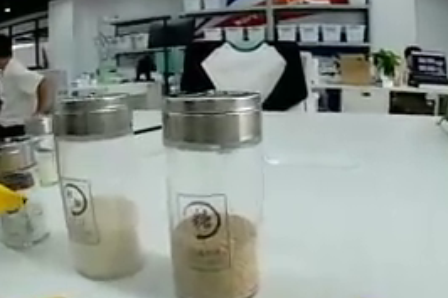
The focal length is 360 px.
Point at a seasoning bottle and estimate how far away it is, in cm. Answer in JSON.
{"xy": [22, 226], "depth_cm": 25.5}
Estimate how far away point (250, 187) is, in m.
0.185
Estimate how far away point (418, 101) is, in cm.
292.7
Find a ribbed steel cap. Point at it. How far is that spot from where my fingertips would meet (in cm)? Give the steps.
Where the fingertips would meet: at (238, 289), depth ~ 12.8 cm
Ribbed steel cap: at (221, 117), depth ~ 17.0 cm
Forward = object depth - fingertip depth = 17.0 - 12.8 = 4.2 cm
Right of the fingertips ~ -0.5 cm
Down from the fingertips ~ -6.9 cm
Total distance = sqrt(forward**2 + right**2 + down**2) = sqrt(4.2**2 + (-0.5)**2 + (-6.9)**2) = 8.1 cm
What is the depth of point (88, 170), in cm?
20.7
